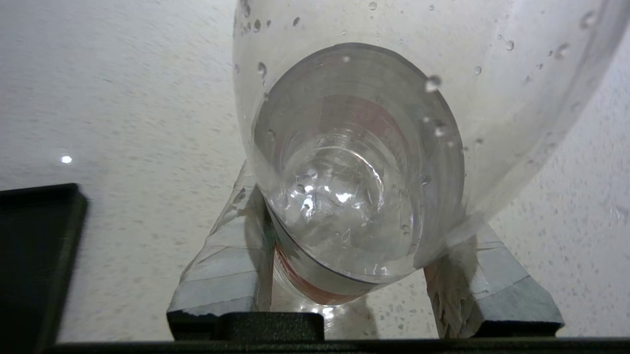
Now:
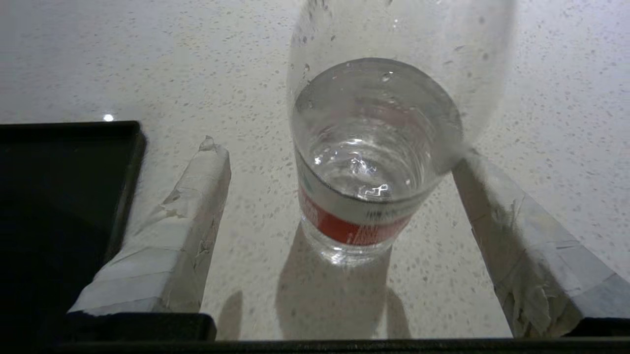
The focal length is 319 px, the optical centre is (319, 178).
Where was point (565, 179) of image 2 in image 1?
[527, 204]
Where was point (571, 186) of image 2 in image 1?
[533, 210]
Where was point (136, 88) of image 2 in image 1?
[76, 144]
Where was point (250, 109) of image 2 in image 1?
[203, 157]
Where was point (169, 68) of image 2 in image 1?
[113, 119]
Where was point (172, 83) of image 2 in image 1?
[116, 136]
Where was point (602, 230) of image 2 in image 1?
[568, 254]
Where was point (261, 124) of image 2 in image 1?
[215, 173]
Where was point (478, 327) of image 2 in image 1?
out of view
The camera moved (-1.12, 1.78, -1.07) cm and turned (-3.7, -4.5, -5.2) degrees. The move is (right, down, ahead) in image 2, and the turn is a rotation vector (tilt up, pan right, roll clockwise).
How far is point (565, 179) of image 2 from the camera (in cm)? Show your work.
Same point in image 1: (527, 204)
Lens distortion: small
Corrected for the turn = (527, 204) rotated by (3.7, 4.5, 5.2) degrees = (561, 205)
Disparity in y = 205 - 179 = 26 px
Pixels from centre = 205 - 178 = 27 px
Depth = (focal length * move down - pixels from centre * move ahead) / disparity = (319 * 1.78 - 27 * (-1.07)) / 26 = (567.82 - (-28.89)) / 26 = 596.71 / 26 = 23.0 cm
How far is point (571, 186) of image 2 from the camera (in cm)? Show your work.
Same point in image 1: (533, 210)
Lens distortion: small
Corrected for the turn = (533, 210) rotated by (3.7, 4.5, 5.2) degrees = (567, 212)
Disparity in y = 212 - 186 = 26 px
Pixels from centre = 212 - 178 = 34 px
Depth = (focal length * move down - pixels from centre * move ahead) / disparity = (319 * 1.78 - 34 * (-1.07)) / 26 = (567.82 - (-36.38)) / 26 = 604.2 / 26 = 23.2 cm
